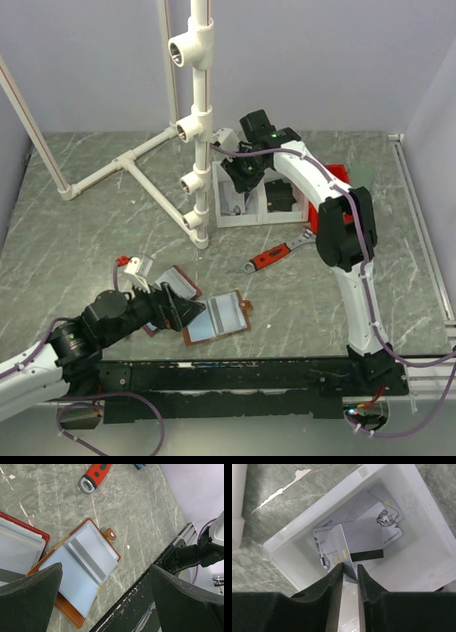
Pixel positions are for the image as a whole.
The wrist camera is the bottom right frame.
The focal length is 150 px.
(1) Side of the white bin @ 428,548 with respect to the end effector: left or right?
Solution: right
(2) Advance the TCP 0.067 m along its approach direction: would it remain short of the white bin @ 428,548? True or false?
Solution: false
